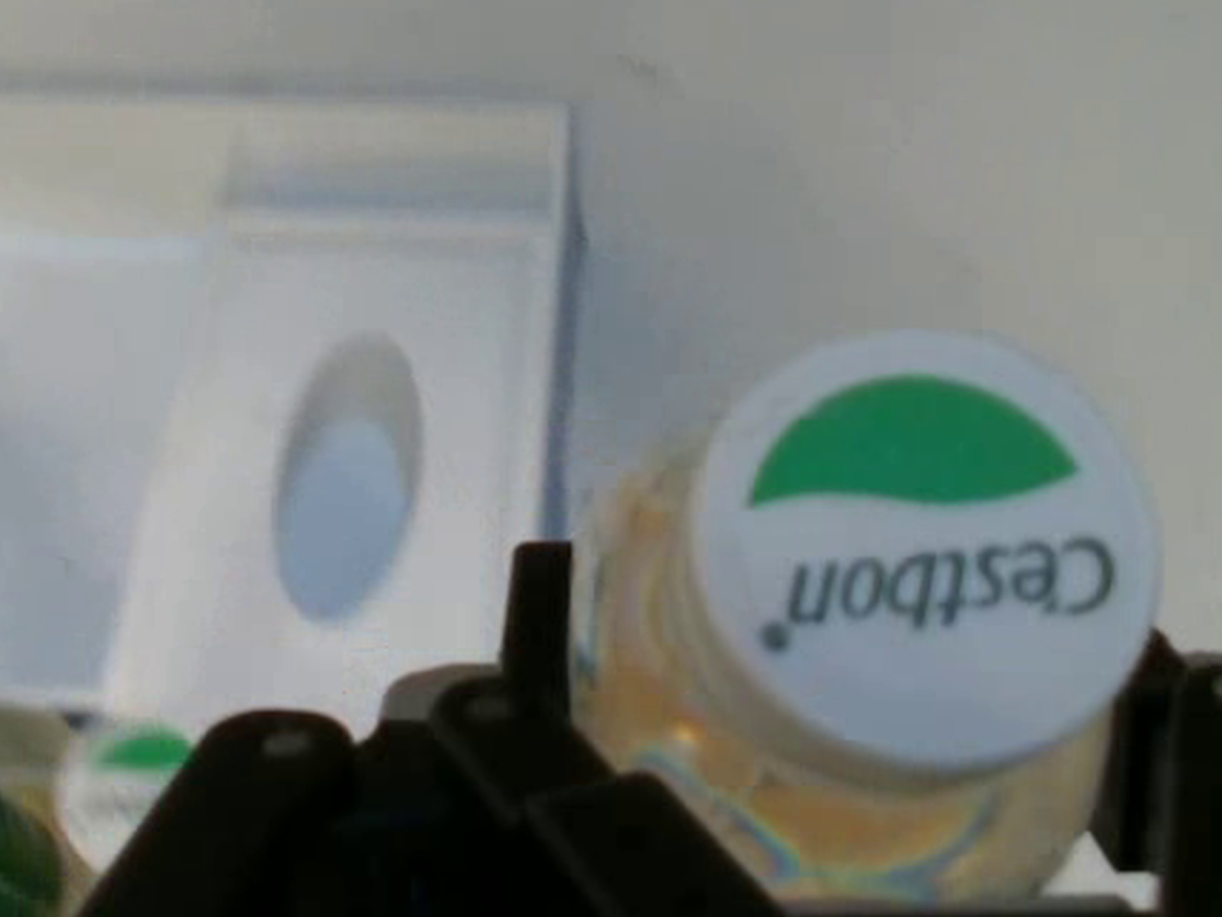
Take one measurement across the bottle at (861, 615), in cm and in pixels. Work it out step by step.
True span: about 4.9 cm
Opposite edges: (578, 615), (1152, 615)
Span in pixels = 1152 - 578 = 574 px
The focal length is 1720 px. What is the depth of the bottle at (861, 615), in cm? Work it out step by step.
Distance = focal length * true span / span in pixels = 1720 * 4.9 / 574 = 14.7 cm
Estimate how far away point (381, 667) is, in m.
0.442
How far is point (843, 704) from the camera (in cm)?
13.2
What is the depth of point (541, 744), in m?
0.128
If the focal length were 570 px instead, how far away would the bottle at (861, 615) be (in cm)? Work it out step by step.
Distance = focal length * true span / span in pixels = 570 * 4.9 / 574 = 4.9 cm
